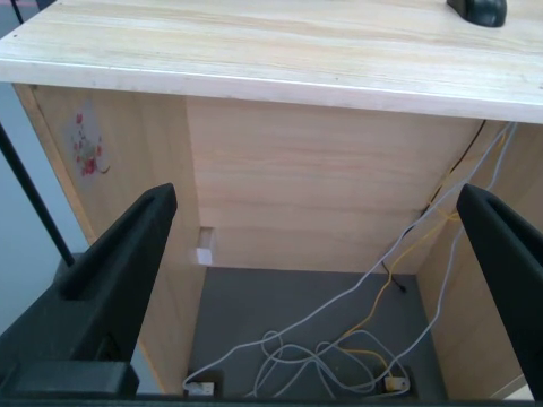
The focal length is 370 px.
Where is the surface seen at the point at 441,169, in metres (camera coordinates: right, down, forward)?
(0.439, -0.088, 0.947)

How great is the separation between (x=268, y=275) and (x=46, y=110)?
3.258ft

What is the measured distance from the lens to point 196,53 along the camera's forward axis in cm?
29.7

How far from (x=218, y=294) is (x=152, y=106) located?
737mm

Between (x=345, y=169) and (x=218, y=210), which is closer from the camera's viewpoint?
(x=345, y=169)

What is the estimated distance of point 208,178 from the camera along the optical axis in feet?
3.266

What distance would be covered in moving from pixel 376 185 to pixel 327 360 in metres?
0.523

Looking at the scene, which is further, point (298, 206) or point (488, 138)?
point (298, 206)

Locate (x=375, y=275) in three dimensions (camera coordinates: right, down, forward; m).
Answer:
(0.355, 0.245, 1.265)

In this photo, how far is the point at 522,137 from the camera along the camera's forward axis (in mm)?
791

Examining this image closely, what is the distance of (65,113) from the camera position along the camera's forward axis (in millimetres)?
364

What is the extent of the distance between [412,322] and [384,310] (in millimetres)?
94

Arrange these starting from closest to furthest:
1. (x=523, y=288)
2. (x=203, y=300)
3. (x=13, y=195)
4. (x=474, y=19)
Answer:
1. (x=523, y=288)
2. (x=474, y=19)
3. (x=203, y=300)
4. (x=13, y=195)

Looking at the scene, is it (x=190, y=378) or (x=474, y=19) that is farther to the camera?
(x=190, y=378)

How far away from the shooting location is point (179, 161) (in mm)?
817

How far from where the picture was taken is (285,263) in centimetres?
125.3

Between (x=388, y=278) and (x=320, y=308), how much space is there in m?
0.263

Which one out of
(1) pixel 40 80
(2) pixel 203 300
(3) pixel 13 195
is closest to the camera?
(1) pixel 40 80

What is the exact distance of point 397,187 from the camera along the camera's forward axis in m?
0.994

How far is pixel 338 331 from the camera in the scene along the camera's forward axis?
113.6 cm

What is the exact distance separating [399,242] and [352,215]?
0.198 metres

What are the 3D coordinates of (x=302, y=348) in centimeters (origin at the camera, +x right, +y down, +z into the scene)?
(9.4, 42.8, 110.2)

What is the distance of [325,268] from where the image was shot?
4.144ft
